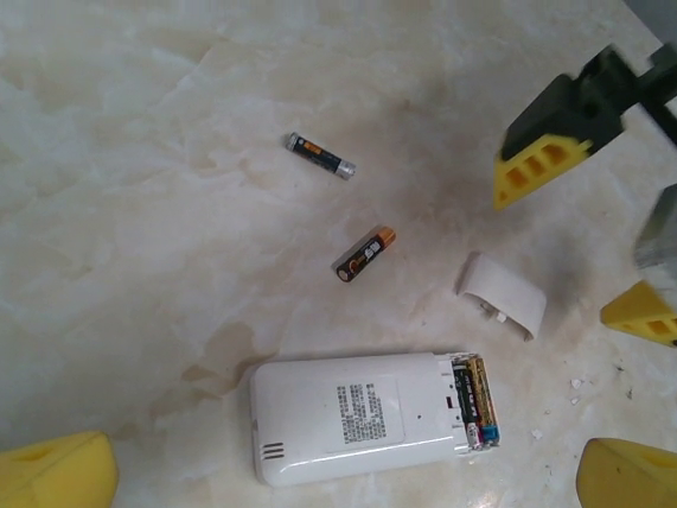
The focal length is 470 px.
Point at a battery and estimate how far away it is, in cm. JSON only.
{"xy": [297, 145], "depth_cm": 27.4}
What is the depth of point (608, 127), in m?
0.187
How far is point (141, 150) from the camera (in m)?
0.246
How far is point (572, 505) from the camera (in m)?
0.253
